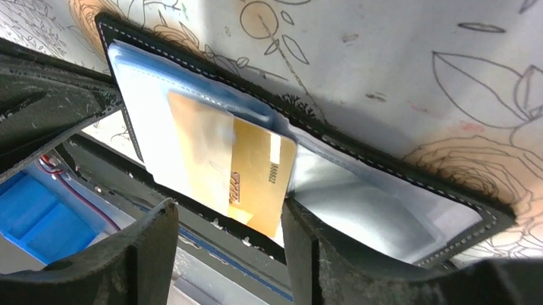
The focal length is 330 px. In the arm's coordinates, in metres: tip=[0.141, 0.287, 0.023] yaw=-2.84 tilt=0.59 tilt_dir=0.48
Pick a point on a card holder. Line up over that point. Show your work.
Card holder: at (494, 213)
Going straight down, the gripper lands at: (240, 189)
Gap right in the image ≈ 0.079 m
Gap up in the image ≈ 0.049 m, after correcting for the viewing angle (in raw pixels, the point is below the landing spot)
Image right, in the arm's axes = (cos(yaw), sin(yaw)) = (cos(-2.84), sin(-2.84)) = (-0.955, -0.297)
Image up, in the arm's axes = (-sin(yaw), cos(yaw)) = (0.297, -0.955)
Move = gap right · image right + gap up · image up = 0.079 · (-0.955, -0.297) + 0.049 · (0.297, -0.955) = (-0.061, -0.070) m
Goal = tip + move = (0.141, 0.287) + (-0.061, -0.070) = (0.080, 0.217) m
Distance to move = √((-0.061)² + (-0.070)²) = 0.093 m
Lined up before the move (within 0.02 m)? 0.093 ≥ 0.02, so no
